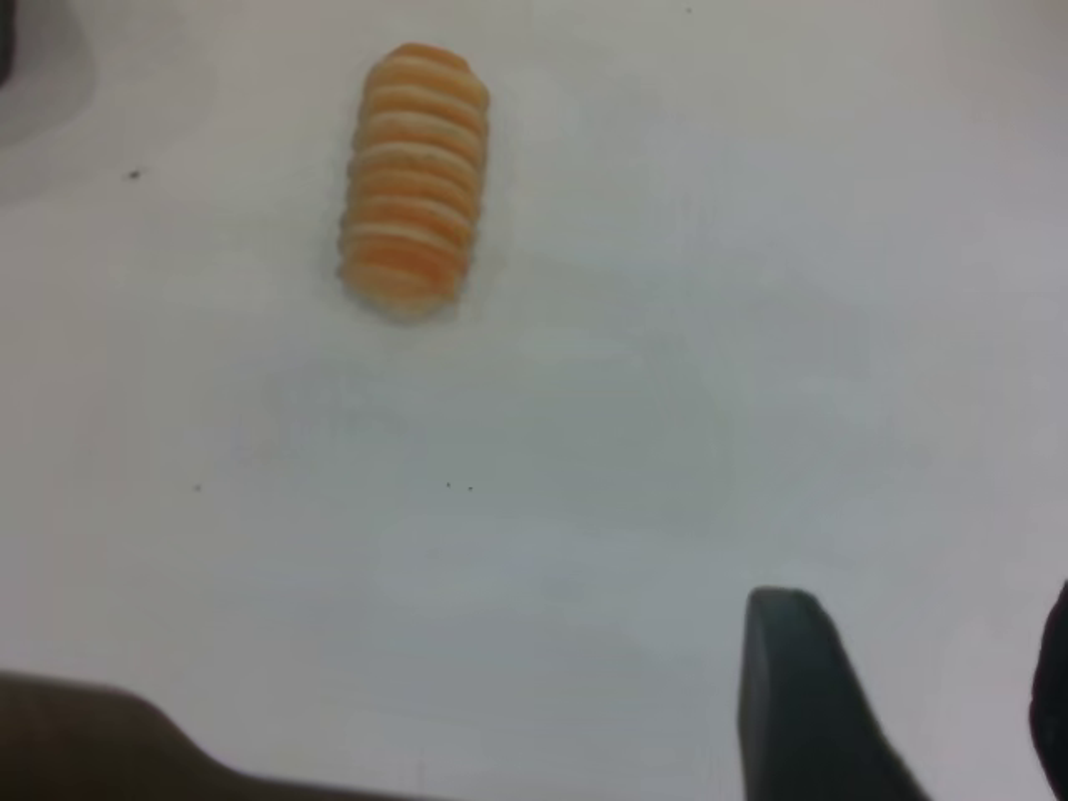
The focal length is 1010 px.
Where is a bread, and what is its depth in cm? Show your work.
Pixel: (414, 181)
Opposite edges: (348, 172), (482, 191)
Apparent span = √((482 − 348)² + (191 − 172)²) = 135 px
Physical span ≈ 6.4 cm
Depth = focal length × physical span / apparent span = 1010 × 6.4 / 135 = 47.9 cm
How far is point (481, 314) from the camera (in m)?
0.49
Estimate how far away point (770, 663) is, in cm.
10.5
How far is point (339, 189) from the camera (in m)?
0.51
